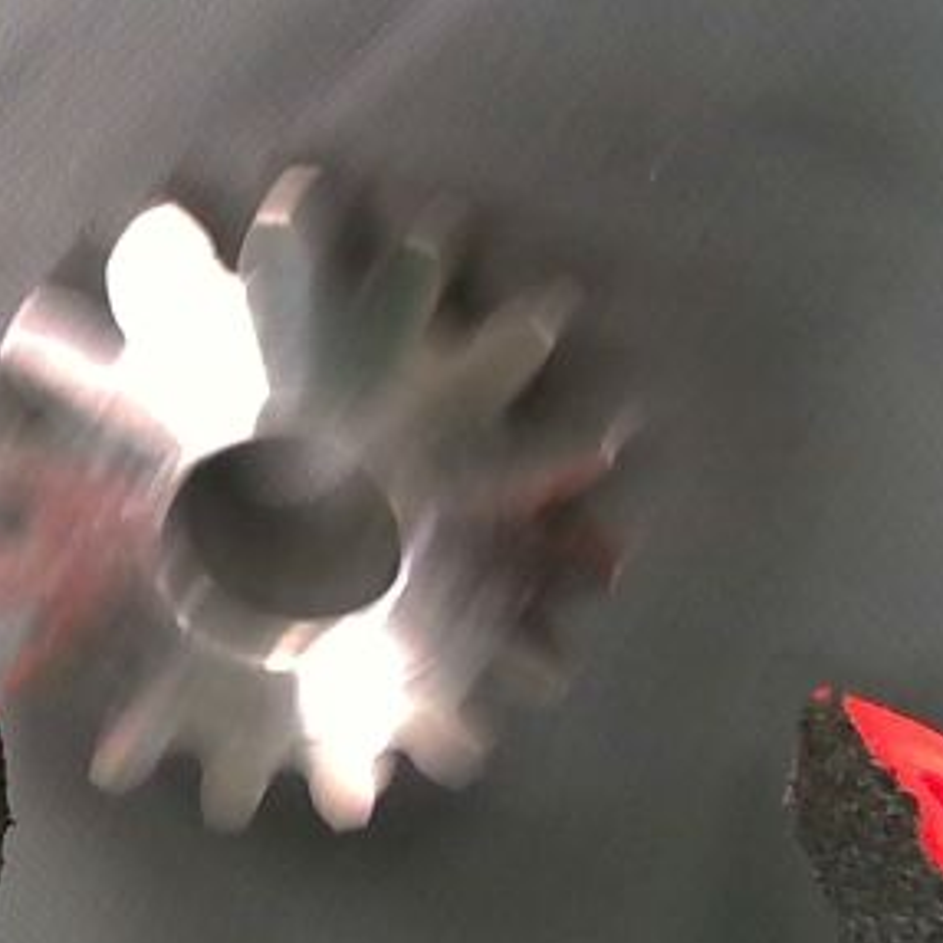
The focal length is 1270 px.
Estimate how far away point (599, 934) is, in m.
0.121
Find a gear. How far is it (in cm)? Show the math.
Pixel: (264, 468)
Endpoints: (1, 375), (543, 621)
Span in pixels = sqrt((543 - 1)**2 + (621 - 375)**2) = 595 px
Real span ~ 4.7 cm
Depth = focal length * real span / span in pixels = 1270 * 4.7 / 595 = 10.0 cm
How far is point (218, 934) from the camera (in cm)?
12.0
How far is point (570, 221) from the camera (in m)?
0.096
